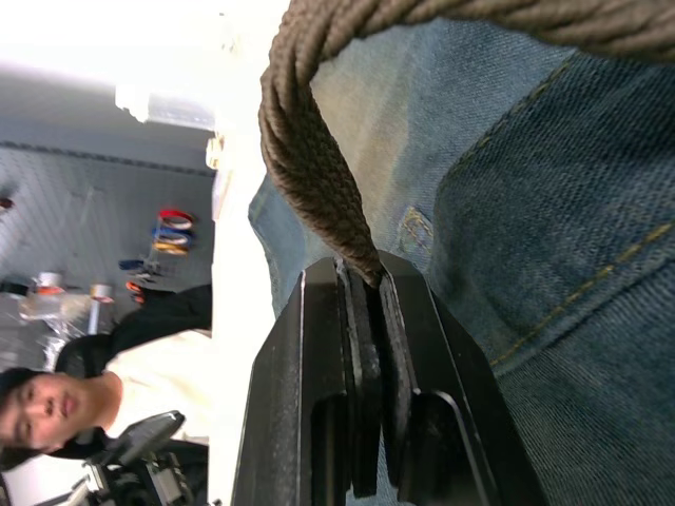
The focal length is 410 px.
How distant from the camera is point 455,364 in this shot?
0.060 m

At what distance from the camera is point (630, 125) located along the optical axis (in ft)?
0.233

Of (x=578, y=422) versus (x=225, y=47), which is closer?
(x=578, y=422)

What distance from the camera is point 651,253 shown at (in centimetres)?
6.7

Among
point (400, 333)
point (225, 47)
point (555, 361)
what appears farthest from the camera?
point (225, 47)

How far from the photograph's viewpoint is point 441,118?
5.09 inches

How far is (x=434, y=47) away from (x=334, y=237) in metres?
0.098

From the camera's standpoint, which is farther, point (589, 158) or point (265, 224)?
point (265, 224)

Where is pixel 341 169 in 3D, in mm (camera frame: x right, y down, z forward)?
(0, -13, 68)

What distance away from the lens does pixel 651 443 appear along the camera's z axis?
7.0 centimetres

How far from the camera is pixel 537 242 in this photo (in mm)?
86

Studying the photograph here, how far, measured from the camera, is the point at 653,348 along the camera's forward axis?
67 millimetres

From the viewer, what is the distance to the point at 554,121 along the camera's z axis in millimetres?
83

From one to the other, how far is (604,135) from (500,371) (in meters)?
0.055

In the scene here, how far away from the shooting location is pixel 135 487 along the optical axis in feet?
0.816

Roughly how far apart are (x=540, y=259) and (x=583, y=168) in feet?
0.066

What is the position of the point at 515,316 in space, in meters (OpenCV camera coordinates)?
(0.040, 0.015, 0.092)

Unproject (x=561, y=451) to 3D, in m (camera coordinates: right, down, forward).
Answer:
(0.047, 0.043, 0.085)

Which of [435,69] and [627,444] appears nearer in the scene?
[627,444]

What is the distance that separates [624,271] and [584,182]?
0.060 ft

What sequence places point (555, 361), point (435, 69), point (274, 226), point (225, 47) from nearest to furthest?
point (555, 361) < point (435, 69) < point (274, 226) < point (225, 47)

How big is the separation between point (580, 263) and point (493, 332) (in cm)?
2.9
